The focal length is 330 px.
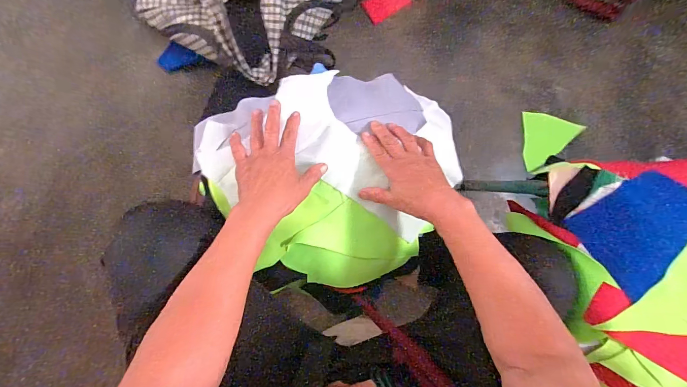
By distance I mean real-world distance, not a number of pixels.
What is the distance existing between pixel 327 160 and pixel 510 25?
85.8 centimetres

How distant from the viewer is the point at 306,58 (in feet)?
2.561

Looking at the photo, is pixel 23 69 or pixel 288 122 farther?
pixel 23 69

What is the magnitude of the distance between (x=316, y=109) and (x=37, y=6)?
75.3 cm

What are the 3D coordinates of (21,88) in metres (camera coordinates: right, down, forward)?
(-0.722, -0.235, 0.740)

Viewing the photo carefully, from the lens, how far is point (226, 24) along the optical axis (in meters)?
0.678

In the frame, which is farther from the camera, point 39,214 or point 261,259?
point 39,214

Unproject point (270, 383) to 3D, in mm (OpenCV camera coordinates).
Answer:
(-85, 221, 384)

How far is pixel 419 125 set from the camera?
52.2 cm

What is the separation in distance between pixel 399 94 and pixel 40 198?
0.800m

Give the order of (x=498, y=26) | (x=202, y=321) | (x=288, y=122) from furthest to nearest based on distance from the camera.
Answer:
(x=498, y=26) > (x=288, y=122) > (x=202, y=321)

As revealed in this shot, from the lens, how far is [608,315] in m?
0.404

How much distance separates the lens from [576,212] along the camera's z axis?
0.439m

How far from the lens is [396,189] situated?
439mm

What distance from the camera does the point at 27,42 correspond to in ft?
2.429

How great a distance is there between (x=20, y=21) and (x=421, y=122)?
0.907 m

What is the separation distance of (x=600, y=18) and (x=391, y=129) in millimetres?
926

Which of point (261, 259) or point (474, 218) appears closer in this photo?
point (474, 218)

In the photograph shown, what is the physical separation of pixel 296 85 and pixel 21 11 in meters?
0.724

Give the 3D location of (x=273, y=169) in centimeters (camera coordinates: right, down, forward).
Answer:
(-8.8, -3.0, 41.6)

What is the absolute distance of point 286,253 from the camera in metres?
0.483

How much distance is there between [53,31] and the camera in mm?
751

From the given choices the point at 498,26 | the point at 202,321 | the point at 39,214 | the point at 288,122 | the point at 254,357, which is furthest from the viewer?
the point at 498,26
